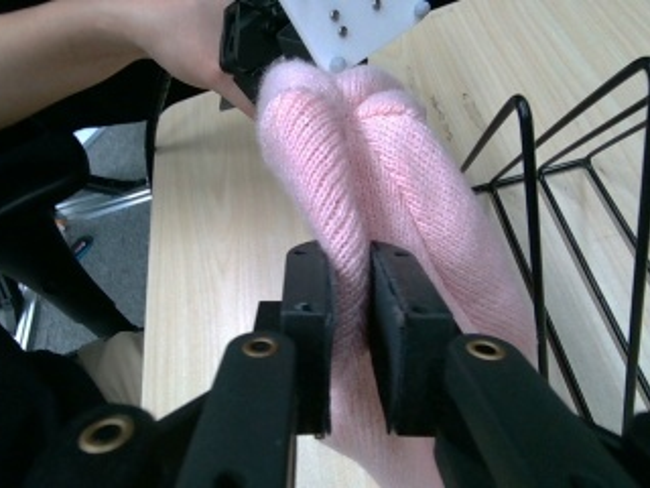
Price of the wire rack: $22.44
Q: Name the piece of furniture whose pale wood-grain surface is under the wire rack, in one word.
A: Table
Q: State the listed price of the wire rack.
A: $22.44
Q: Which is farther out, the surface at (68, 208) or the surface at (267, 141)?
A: surface at (68, 208)
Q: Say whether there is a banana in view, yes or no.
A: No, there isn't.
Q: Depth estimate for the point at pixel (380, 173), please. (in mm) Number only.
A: 133
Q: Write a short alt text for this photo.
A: Black gripper holding pink knitted fabric
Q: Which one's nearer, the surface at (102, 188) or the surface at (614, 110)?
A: surface at (614, 110)
